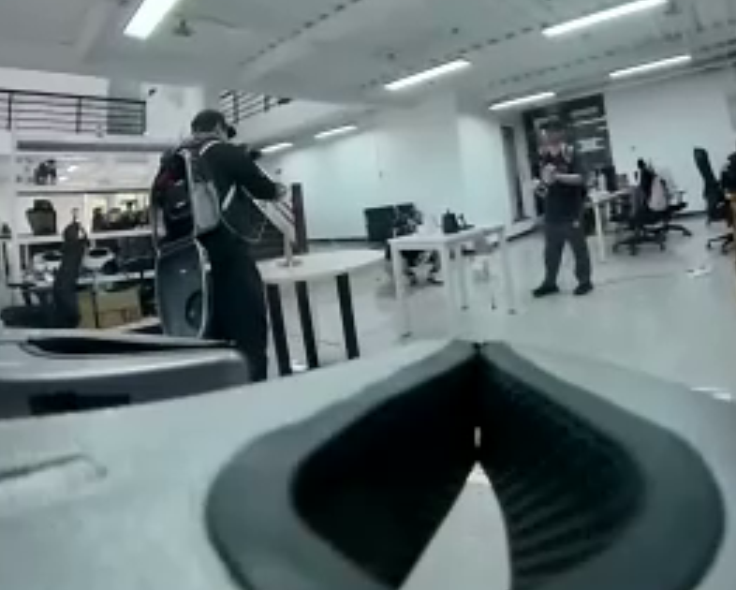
(1) Compare pixel (360,259) with pixel (686,361): which one is closer to the camera?
Solution: pixel (686,361)
(2) Depth estimate for pixel (509,96), please.
Solution: ~4.37 metres
(3) Tell me the distance from the viewpoint to pixel (613,130).
Solution: ~4.20 metres
(4) Any idea how far pixel (360,259) is from pixel (509,96)?
Solution: ~3.22 metres
(5) distance camera pixel (681,37)
Solution: ~3.21 metres
